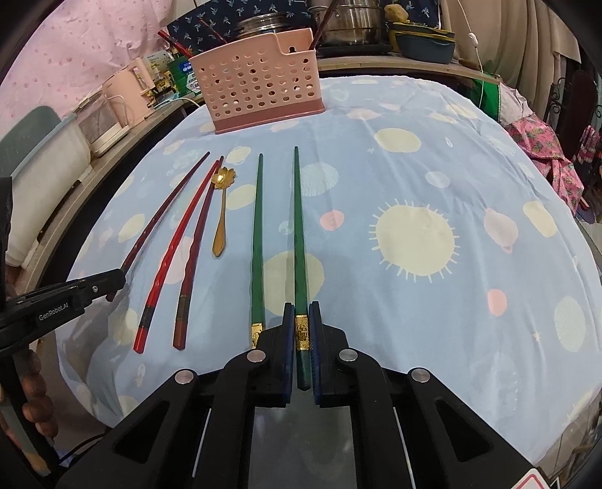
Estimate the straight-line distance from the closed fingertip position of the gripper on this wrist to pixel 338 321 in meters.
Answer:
0.020

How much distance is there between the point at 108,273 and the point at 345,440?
213 millimetres

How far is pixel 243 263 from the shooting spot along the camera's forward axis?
0.167 metres

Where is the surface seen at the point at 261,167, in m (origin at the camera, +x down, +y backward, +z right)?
(-0.092, -0.238, -0.044)

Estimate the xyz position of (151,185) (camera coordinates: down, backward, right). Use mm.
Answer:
(-102, -289, -229)

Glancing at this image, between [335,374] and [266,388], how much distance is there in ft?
0.077

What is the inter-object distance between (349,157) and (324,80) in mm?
398

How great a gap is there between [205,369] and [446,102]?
50.5 cm

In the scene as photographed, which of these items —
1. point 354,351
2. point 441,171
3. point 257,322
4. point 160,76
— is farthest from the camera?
point 160,76

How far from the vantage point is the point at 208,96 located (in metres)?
0.283

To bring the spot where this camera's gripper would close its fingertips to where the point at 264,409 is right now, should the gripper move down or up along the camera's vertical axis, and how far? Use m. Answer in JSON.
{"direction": "down", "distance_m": 0.049}

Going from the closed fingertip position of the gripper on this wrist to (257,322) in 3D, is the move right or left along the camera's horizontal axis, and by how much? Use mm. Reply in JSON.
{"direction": "left", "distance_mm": 28}

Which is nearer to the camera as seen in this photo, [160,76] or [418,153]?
[418,153]

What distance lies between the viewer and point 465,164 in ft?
0.614

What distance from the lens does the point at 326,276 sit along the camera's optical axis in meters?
0.149

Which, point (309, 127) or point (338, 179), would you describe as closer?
point (338, 179)

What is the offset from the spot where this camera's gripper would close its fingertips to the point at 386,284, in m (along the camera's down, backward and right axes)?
(-0.017, -0.008, 0.051)

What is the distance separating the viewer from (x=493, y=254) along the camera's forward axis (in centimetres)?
13.0

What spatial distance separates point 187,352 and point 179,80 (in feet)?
2.999

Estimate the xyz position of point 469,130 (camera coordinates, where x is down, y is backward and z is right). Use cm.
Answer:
(-16.9, -22.7, 23.0)

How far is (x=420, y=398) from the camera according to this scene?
54 millimetres

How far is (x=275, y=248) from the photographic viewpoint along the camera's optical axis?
0.559 feet

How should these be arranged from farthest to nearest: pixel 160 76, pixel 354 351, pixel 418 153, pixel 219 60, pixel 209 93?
pixel 160 76
pixel 209 93
pixel 219 60
pixel 418 153
pixel 354 351

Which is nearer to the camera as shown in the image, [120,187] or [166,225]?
[166,225]

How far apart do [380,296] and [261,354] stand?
0.085 metres

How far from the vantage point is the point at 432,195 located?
0.171 metres

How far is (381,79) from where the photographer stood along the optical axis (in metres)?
0.414
